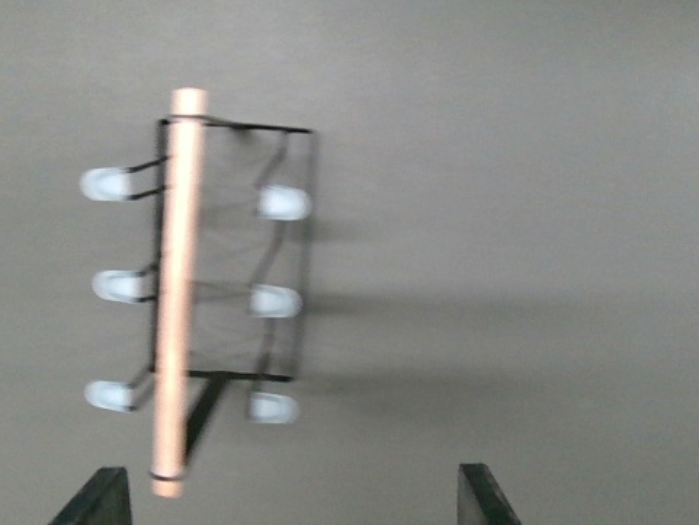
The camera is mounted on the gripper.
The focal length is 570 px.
camera-to-surface at (259,354) distance = 0.509m
the surface at (680,109) z-depth = 0.488m
measured distance the surface at (106,138) to the surface at (217,83) = 0.105m
direct distance the surface at (263,50)–the surface at (680,109) = 0.354m
measured depth of the surface at (343,407) = 0.520m
the surface at (217,83) distance to camera = 0.470m
depth reading for the surface at (239,368) = 0.510m
viewer distance to the surface at (106,138) = 0.473m
